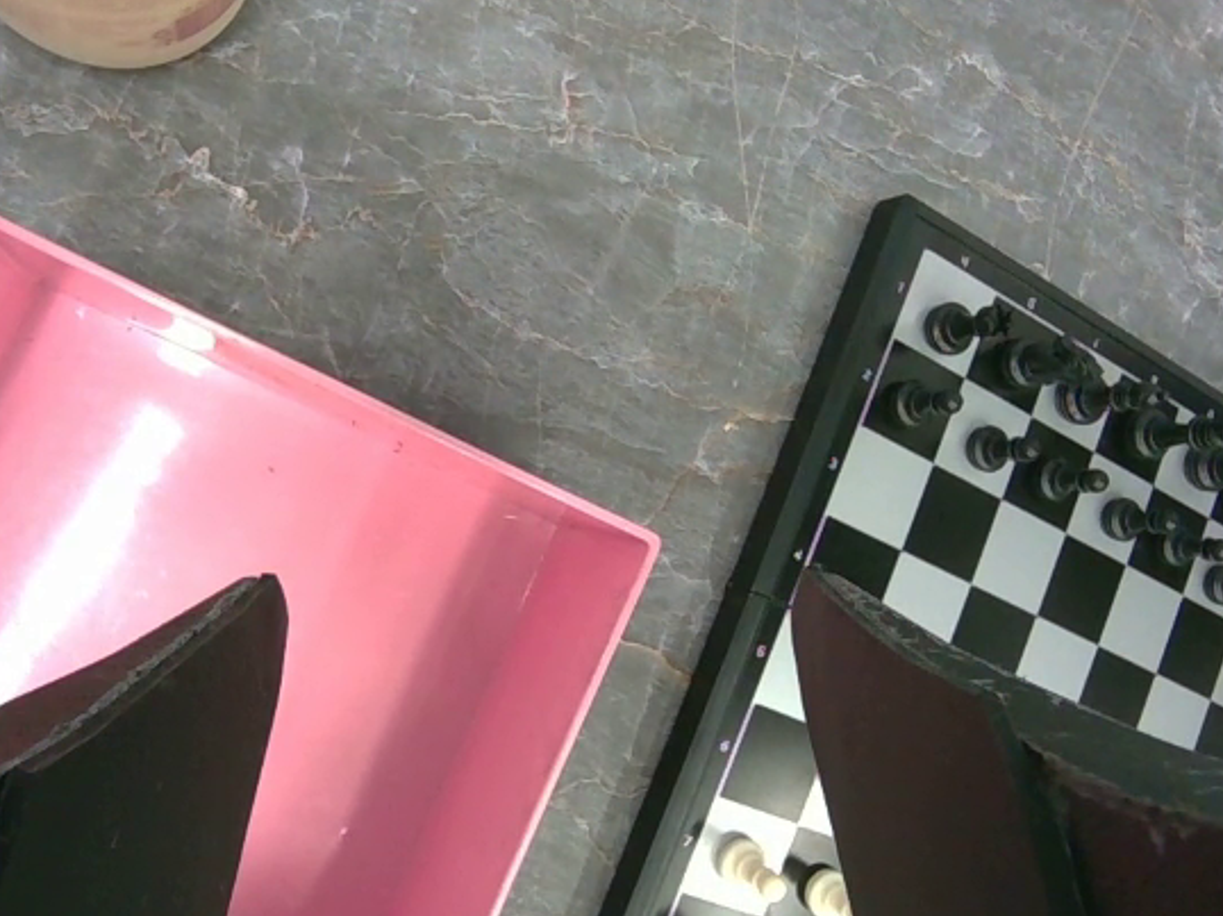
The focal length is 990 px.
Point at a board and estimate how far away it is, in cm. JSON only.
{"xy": [992, 560], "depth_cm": 33.7}
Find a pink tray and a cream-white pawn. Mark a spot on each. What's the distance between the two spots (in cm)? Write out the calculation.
Pink tray: at (82, 458), depth: about 25.9 cm
Cream-white pawn: at (737, 860), depth: about 30.7 cm
Offset in the image plane: about 22.2 cm
Depth offset = 30.7 - 25.9 = 4.8 cm
Total distance = sqrt(offset in the image plane^2 + depth offset^2) = sqrt(22.2^2 + 4.8^2) = 22.7 cm
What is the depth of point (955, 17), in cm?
34.7
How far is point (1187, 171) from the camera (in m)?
0.383
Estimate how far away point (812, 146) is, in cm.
32.9
